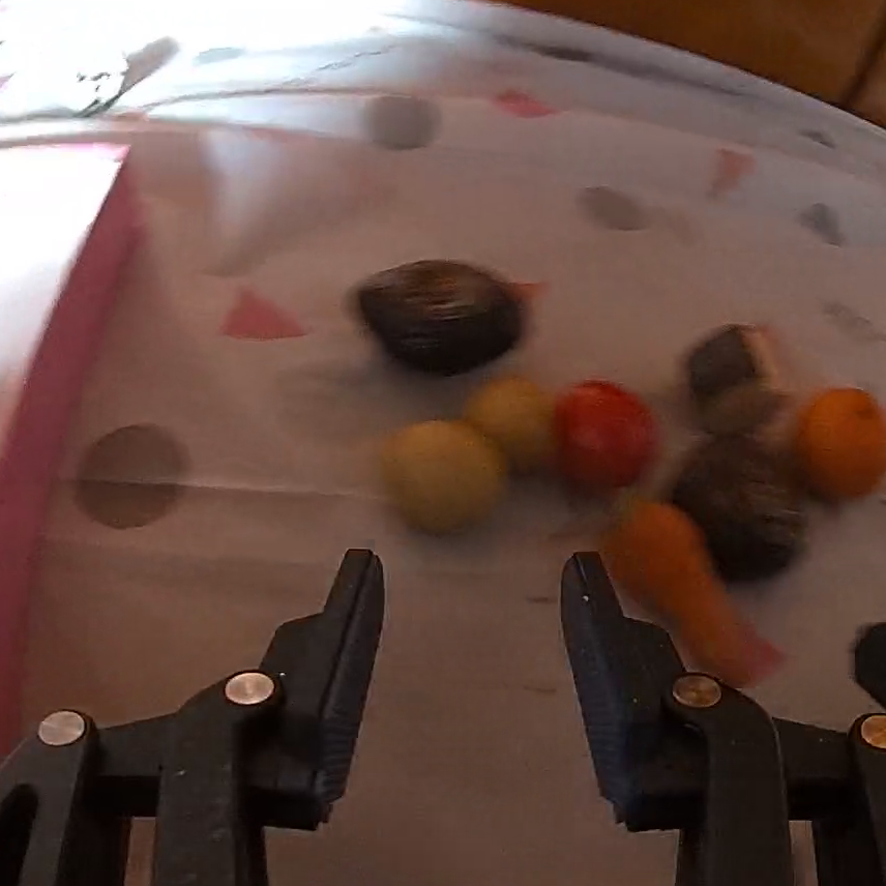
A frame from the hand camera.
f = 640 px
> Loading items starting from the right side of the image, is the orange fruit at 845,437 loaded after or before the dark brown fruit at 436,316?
Before
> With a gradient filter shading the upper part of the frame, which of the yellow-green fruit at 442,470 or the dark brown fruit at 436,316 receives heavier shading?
The dark brown fruit
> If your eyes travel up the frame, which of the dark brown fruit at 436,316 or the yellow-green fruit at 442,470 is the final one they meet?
The dark brown fruit
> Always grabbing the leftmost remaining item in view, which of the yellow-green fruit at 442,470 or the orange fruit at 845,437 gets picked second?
The orange fruit
